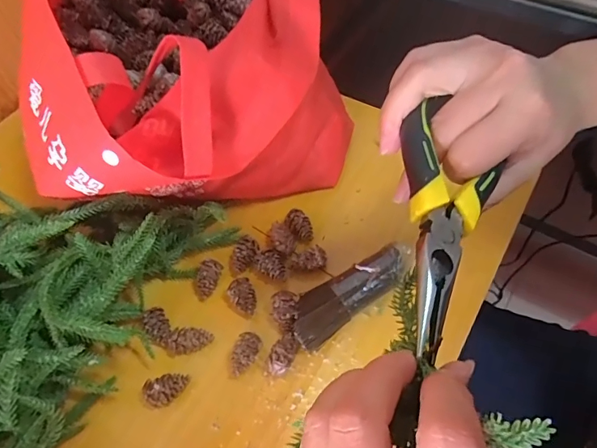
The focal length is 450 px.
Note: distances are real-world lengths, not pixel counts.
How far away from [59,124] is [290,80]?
0.179 meters

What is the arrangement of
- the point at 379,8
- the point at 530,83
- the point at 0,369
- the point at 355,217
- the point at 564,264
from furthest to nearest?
the point at 564,264
the point at 379,8
the point at 355,217
the point at 0,369
the point at 530,83

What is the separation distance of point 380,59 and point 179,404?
801mm

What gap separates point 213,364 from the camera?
0.386 metres

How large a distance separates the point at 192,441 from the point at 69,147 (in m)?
0.240

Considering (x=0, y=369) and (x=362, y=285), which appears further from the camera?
(x=362, y=285)

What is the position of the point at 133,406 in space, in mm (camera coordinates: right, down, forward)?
(-135, 150, 369)

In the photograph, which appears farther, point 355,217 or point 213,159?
point 355,217

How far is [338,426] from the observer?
0.138 m

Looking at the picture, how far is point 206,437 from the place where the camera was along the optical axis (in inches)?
13.83

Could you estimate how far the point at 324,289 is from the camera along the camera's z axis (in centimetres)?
39.0

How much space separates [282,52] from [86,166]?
7.71 inches

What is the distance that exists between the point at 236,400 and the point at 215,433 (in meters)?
0.029

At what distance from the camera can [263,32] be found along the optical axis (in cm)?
40.1

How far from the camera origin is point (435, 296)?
0.185m

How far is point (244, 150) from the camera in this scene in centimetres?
36.4

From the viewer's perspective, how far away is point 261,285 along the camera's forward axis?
1.391ft

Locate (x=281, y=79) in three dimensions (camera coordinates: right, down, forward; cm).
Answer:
(-1.4, -11.8, 36.6)

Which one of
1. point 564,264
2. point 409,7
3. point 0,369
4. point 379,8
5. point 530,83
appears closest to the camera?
point 530,83

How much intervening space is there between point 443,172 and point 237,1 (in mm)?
319

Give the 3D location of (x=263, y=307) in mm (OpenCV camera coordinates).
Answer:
(-32, 76, 410)

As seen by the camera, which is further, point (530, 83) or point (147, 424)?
point (147, 424)

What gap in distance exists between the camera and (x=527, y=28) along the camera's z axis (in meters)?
0.591
